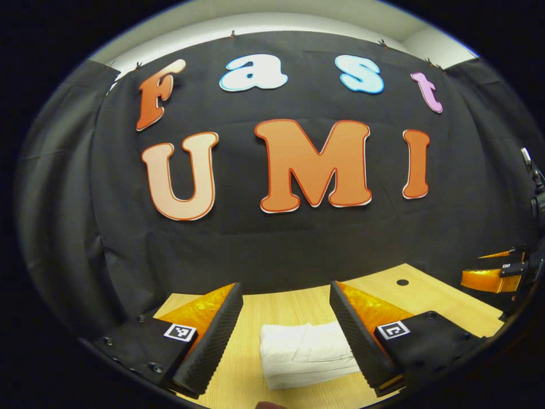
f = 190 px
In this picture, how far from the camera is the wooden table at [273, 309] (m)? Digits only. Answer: 0.431
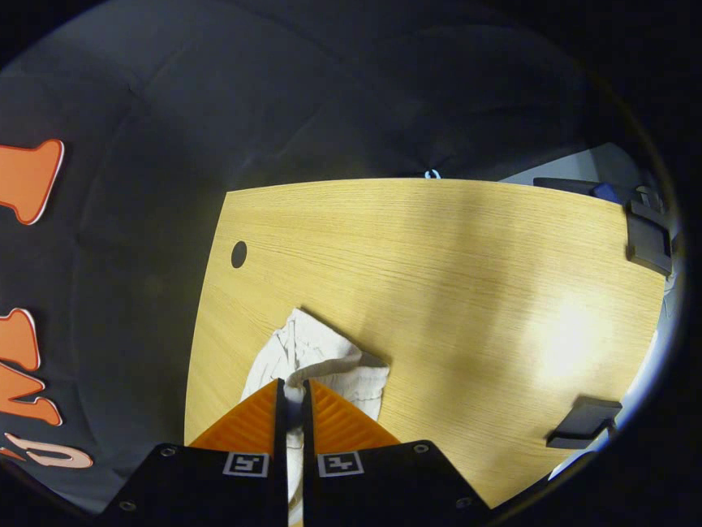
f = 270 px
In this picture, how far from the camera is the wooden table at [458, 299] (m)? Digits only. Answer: 0.221
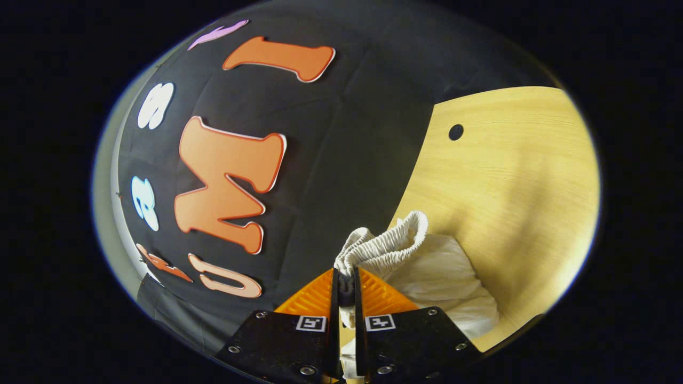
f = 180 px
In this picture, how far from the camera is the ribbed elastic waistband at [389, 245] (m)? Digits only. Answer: 0.151
